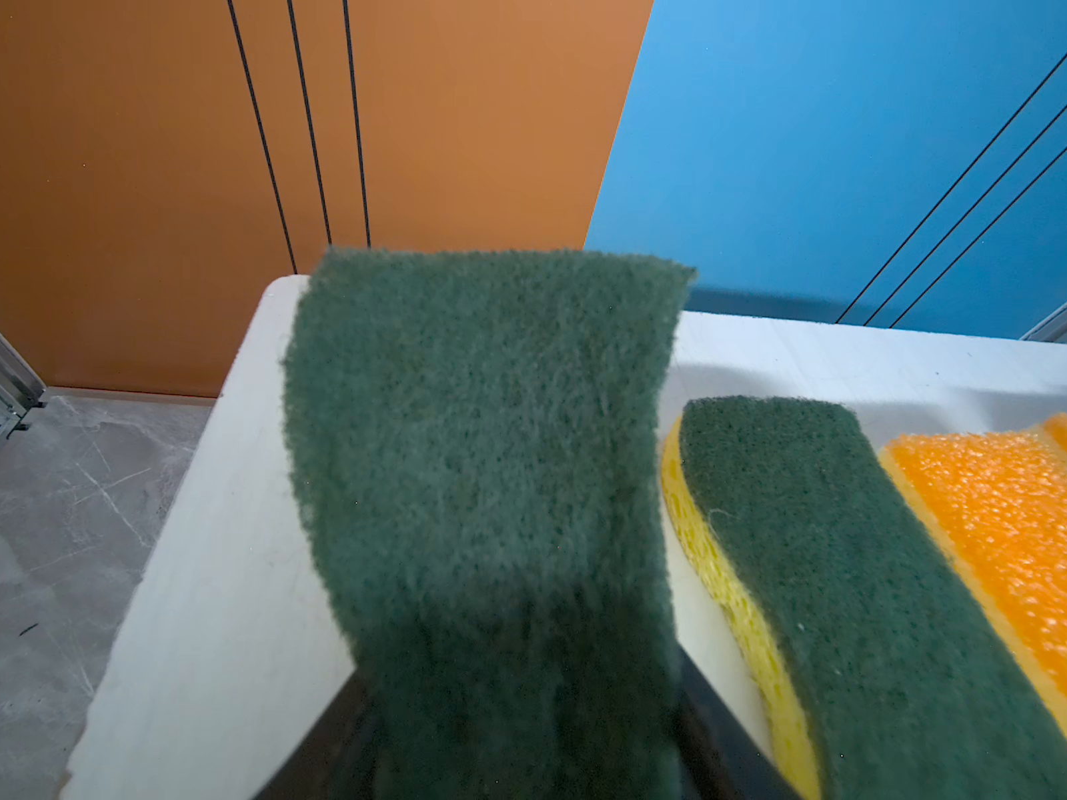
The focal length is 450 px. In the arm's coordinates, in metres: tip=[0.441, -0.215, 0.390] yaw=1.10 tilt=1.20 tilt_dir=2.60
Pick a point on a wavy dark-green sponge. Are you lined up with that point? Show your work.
Wavy dark-green sponge: pixel (473, 371)
Spot straight below the gripper: (501, 681)
Offset right in the picture ≈ -0.018 m
Offset up in the picture ≈ 0.031 m
Picture right, in the arm's axes = (cos(yaw), sin(yaw)) = (cos(1.10), sin(1.10)) = (0.454, 0.891)
Picture up, in the arm's axes = (-sin(yaw), cos(yaw)) = (-0.891, 0.454)
Move = offset right × picture right + offset up × picture up = -0.018 × (0.454, 0.891) + 0.031 × (-0.891, 0.454) = (-0.036, -0.002) m
New position = tip + move = (0.441, -0.215) + (-0.036, -0.002) = (0.405, -0.217) m
Distance to move = √((-0.036)² + (-0.002)²) = 0.036 m
Lined up (within 0.02 m)? 0.036 ≥ 0.02, so no
